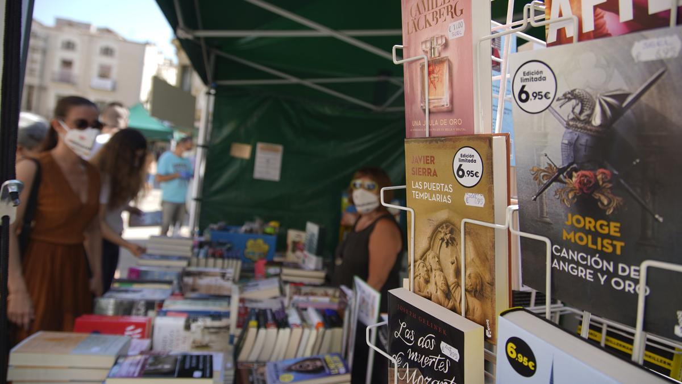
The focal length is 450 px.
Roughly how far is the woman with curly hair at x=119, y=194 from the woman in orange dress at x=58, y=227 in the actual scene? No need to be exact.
Roughly 0.6 m.

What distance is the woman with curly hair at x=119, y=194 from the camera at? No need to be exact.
Around 2.4 m.

